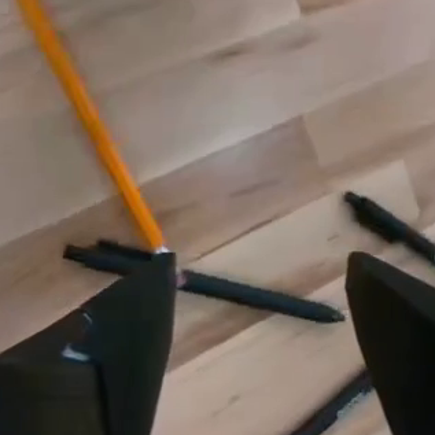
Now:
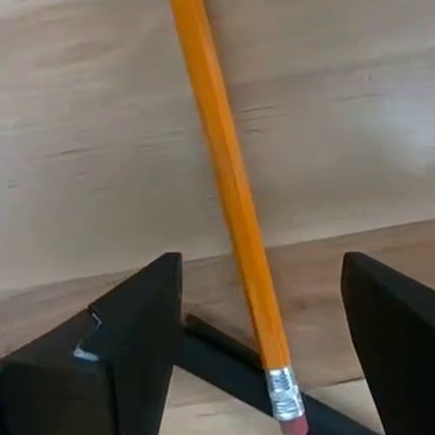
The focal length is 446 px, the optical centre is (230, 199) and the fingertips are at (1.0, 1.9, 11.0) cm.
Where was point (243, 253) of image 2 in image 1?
[125, 191]
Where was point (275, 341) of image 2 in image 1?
[156, 235]
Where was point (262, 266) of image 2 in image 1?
[137, 194]
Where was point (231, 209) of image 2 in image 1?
[110, 164]
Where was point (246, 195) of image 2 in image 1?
[116, 155]
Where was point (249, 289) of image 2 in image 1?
[134, 213]
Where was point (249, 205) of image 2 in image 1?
[120, 160]
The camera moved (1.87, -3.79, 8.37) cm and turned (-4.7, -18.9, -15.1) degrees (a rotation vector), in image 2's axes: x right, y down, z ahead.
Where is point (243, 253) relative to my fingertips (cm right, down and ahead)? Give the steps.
Same point in image 1: (125, 191)
Lens distortion: small
With the camera's turn undone = (125, 191) rotated by (4.7, 18.9, 15.1) degrees = (283, 147)
Disparity in y = 147 - 253 = -106 px
Pixels from centre = 147 - 199 = -52 px
Depth = (focal length * move down - pixels from centre * move ahead) / disparity = (446 * (-3.79) - (-52) * 8.37) / (-106) = (-1690.34 - (-435.24)) / (-106) = -1255.1 / (-106) = 11.8 cm
Right of the camera = (x - centre x) * depth / focal length = (243 - 230) * 11.8 / 446 = 0.3 cm
Down from the camera = (y - centre y) * depth / focal length = (253 - 199) * 11.8 / 446 = 1.4 cm
Offset = (right, down, depth) - fingertips = (0.3, 1.4, 11.8) - (1.0, 1.9, 11.0) = (-0.7, -0.5, 0.8) cm
Would the fingertips close on that exact spot? maybe
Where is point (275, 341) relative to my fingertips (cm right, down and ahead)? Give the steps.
Same point in image 1: (156, 235)
Lens distortion: small
With the camera's turn undone = (156, 235) rotated by (4.7, 18.9, 15.1) degrees = (301, 197)
Disparity in y = 197 - 341 = -144 px
Pixels from centre = 197 - 199 = -2 px
Depth = (focal length * move down - pixels from centre * move ahead) / disparity = (446 * (-3.79) - (-2) * 8.37) / (-144) = (-1690.34 - (-16.74)) / (-144) = -1673.6 / (-144) = 11.6 cm
Right of the camera = (x - centre x) * depth / focal length = (275 - 230) * 11.6 / 446 = 1.2 cm
Down from the camera = (y - centre y) * depth / focal length = (341 - 199) * 11.6 / 446 = 3.7 cm
Offset = (right, down, depth) - fingertips = (1.2, 3.7, 11.6) - (1.0, 1.9, 11.0) = (0.2, 1.8, 0.6) cm
Would the fingertips close on that exact spot? no
